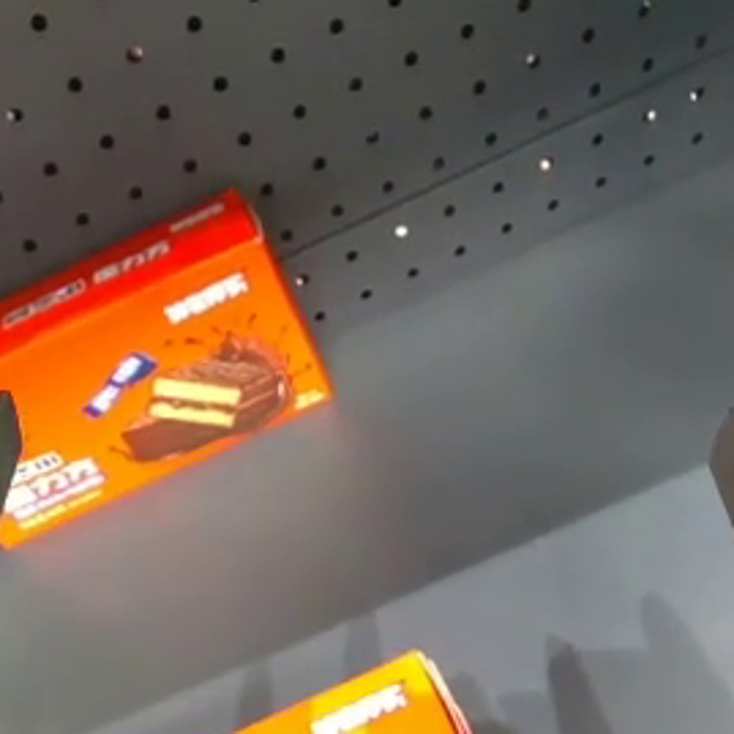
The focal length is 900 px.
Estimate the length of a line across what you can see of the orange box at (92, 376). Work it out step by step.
True size ≈ 10.7 cm
Endpoints: (47, 282), (143, 484)
Size in the image = √((143 − 47)² + (484 − 282)²) = 224 px
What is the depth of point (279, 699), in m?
0.342
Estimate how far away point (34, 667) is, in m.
0.393
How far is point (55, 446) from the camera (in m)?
0.409
